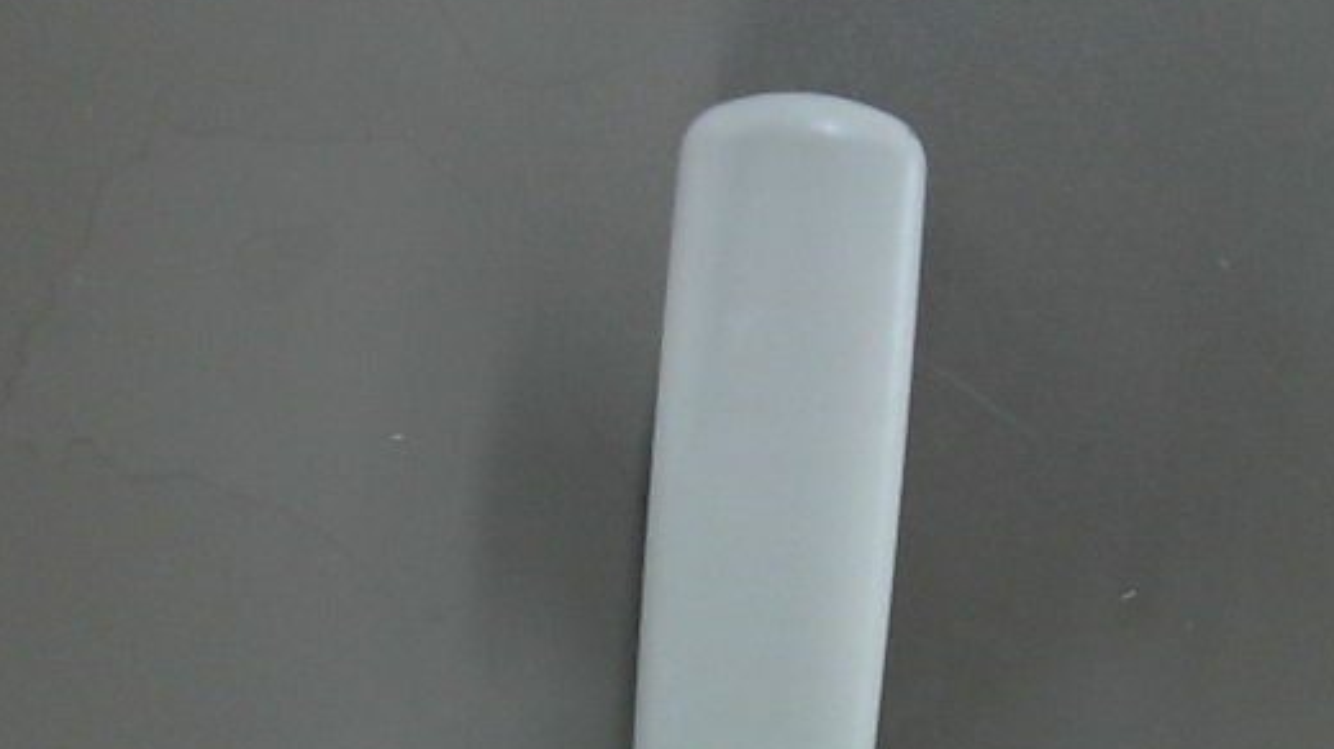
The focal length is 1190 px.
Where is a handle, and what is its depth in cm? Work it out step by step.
Position in the image: (770, 601)
Opposite edges: (643, 594), (889, 615)
Size in the image = √((889 - 643)² + (615 - 594)²) = 247 px
Actual size ≈ 4.3 cm
Depth = focal length × actual size / size in the image = 1190 × 4.3 / 247 = 20.7 cm
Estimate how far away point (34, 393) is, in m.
0.24
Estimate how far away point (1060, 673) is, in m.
0.24
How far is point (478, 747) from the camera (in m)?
0.24
